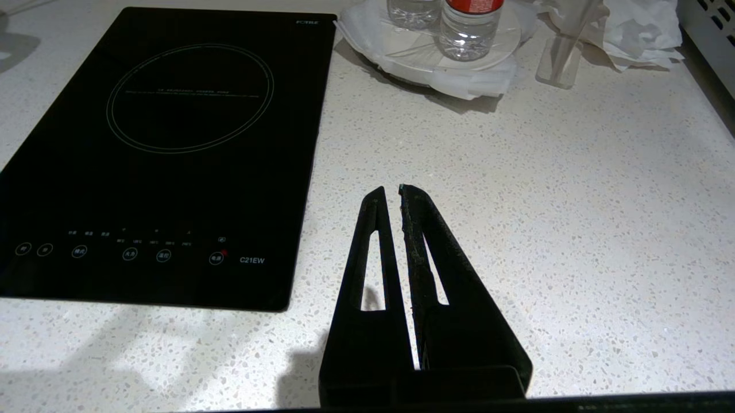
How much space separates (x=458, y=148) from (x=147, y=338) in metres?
0.336

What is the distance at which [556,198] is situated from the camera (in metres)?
0.366

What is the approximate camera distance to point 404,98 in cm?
43.9

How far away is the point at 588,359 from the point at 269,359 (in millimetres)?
247

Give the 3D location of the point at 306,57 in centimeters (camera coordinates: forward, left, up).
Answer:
(47.2, 7.9, 19.2)

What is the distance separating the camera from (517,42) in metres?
0.439

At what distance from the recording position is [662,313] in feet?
1.004

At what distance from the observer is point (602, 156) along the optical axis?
0.396m

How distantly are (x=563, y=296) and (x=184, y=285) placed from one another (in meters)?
0.320

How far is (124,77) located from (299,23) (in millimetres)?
231

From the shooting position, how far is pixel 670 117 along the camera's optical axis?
16.93 inches

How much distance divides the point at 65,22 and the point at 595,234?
0.714m

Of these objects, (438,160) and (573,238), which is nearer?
(573,238)

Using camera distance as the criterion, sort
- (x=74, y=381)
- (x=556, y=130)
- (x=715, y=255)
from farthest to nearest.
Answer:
(x=556, y=130), (x=715, y=255), (x=74, y=381)

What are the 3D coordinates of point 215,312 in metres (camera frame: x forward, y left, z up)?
(0.302, 0.124, -0.085)

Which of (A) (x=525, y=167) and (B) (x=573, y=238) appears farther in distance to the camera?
(A) (x=525, y=167)

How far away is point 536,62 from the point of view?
476mm

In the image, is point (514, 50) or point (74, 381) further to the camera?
point (514, 50)

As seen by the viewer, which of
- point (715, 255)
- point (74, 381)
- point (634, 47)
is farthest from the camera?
point (634, 47)

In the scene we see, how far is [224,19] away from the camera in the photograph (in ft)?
1.684

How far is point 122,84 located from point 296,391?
0.409 meters

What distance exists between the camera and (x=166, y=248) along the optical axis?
32.7 cm

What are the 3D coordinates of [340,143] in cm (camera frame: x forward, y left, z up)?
(40.1, 3.0, 6.9)
